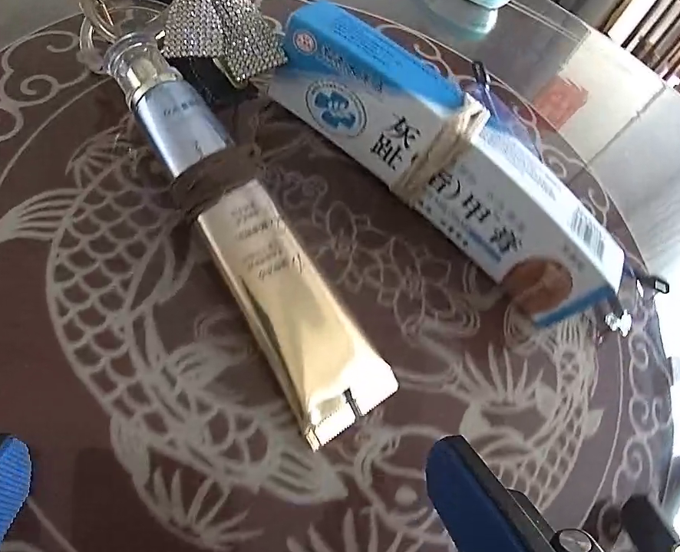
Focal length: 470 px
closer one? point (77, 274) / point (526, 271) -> Point (77, 274).
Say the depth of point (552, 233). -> 152 mm.
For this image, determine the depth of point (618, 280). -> 151 mm.
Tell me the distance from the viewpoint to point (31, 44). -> 161 mm.
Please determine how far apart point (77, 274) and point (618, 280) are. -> 183 mm.
